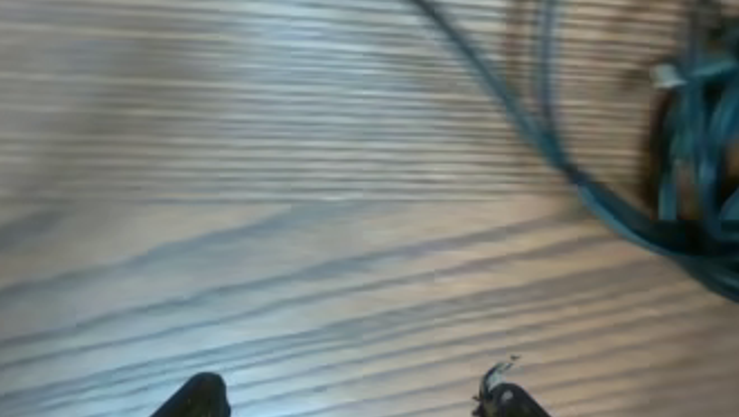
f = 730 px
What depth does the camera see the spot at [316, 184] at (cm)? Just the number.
23.0
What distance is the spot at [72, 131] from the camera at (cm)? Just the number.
20.9
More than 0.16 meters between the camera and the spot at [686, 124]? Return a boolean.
True
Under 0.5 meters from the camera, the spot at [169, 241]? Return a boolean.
True
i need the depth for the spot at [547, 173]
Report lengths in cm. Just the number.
24.8
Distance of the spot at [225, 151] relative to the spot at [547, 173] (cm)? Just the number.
10.8
